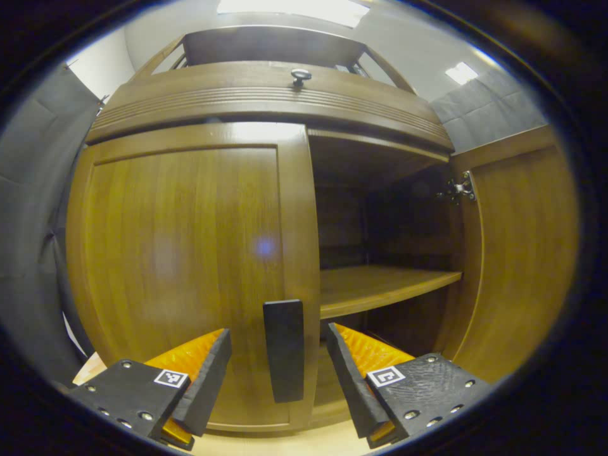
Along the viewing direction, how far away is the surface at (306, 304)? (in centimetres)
Roughly 6.9 centimetres from the viewpoint.

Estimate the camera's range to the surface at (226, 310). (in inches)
I'd estimate 2.4 inches.

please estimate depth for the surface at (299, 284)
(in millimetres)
It's about 69 millimetres away.

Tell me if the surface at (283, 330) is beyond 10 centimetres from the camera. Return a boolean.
false

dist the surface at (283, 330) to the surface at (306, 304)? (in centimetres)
It comes to 1.3 centimetres.

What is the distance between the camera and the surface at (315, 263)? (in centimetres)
The camera is 7.0 centimetres from the surface at (315, 263).

